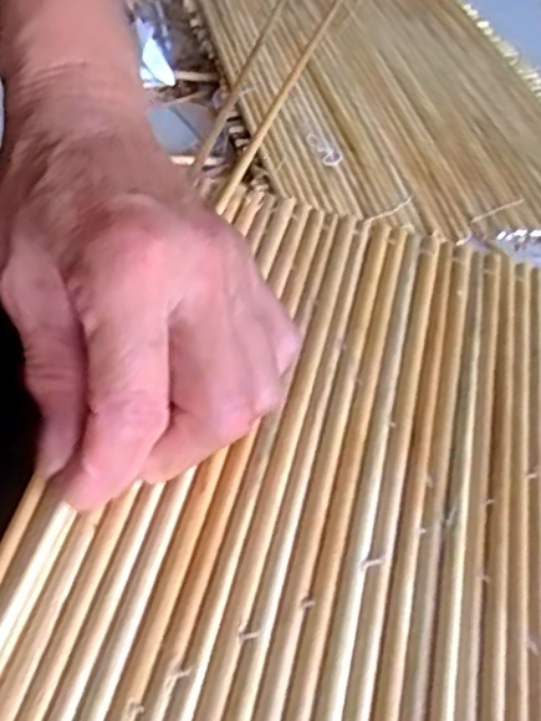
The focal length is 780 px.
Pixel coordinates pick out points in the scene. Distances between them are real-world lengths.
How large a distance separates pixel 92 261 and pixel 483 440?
6.05 inches

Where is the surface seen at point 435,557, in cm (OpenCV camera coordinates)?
(5.1, 5.9, 25.3)

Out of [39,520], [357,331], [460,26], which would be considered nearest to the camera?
[39,520]

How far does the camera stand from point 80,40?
256 mm

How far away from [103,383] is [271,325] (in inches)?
2.55

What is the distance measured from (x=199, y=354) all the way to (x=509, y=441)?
0.399ft

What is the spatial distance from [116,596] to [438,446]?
0.382 ft

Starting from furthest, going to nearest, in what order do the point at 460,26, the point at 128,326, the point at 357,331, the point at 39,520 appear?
1. the point at 460,26
2. the point at 357,331
3. the point at 39,520
4. the point at 128,326

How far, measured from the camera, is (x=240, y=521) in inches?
9.99

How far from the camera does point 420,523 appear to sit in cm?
25.9

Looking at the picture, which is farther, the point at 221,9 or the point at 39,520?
the point at 221,9

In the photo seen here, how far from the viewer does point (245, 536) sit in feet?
0.827

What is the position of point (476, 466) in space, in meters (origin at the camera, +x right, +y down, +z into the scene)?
(0.071, 0.035, 0.277)

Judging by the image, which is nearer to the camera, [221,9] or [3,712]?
[3,712]

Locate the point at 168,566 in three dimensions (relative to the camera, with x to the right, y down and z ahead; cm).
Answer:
(-3.0, 6.0, 24.3)

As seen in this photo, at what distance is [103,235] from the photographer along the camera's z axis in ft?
0.713

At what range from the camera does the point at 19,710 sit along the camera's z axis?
22.0 cm

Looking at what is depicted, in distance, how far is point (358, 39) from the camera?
3.062 feet

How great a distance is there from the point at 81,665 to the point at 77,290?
102mm

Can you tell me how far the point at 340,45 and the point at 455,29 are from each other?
155 mm

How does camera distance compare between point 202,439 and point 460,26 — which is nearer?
point 202,439

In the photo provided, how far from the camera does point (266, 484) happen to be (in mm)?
263

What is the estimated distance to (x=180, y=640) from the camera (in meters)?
0.230
